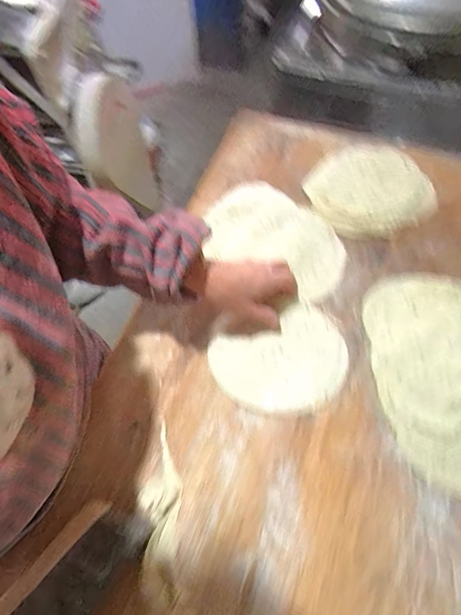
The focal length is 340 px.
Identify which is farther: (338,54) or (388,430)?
(338,54)

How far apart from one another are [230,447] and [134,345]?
184 mm

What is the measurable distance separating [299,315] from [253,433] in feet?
0.555

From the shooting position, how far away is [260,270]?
41.9 centimetres

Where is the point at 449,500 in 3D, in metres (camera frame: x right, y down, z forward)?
(0.238, 0.212, 0.354)

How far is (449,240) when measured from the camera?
0.520 metres

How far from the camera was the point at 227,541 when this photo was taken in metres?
0.347

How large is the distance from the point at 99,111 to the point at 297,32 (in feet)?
2.111

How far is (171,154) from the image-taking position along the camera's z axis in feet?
6.845

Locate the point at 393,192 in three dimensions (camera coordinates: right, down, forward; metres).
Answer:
(0.251, -0.172, 0.549)

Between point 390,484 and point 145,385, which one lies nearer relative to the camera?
point 390,484

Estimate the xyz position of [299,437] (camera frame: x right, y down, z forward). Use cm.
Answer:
(8.2, 15.7, 39.3)

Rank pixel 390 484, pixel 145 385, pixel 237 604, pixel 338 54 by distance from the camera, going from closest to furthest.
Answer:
1. pixel 237 604
2. pixel 390 484
3. pixel 145 385
4. pixel 338 54

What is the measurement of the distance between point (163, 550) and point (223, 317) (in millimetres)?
279

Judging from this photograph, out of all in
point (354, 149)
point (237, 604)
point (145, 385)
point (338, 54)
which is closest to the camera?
point (237, 604)

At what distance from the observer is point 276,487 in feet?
1.216

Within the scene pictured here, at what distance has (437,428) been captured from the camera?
1.248 feet

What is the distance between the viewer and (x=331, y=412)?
40.4 cm

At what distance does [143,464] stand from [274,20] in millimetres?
2736

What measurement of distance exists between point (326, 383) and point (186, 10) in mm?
2521

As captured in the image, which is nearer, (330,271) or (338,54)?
(330,271)

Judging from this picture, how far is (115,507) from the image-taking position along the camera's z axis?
35.4 cm

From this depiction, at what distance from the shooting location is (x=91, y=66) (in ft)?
3.759
